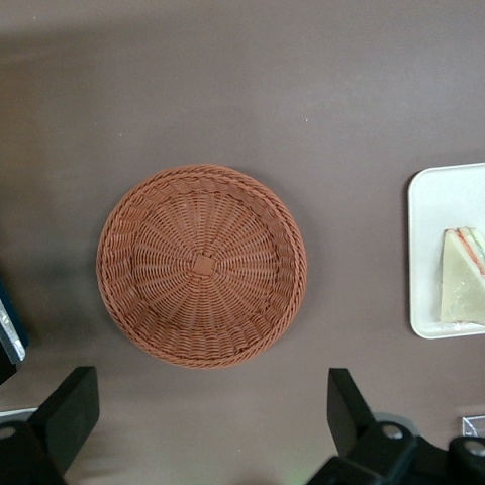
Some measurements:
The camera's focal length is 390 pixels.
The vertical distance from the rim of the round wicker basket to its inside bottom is 0.046 metres.
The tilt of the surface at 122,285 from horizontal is 58 deg.
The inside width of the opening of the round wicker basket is 0.273 metres.
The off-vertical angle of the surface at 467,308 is 2 deg.
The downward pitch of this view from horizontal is 79 deg.
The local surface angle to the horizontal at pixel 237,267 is 1 deg.
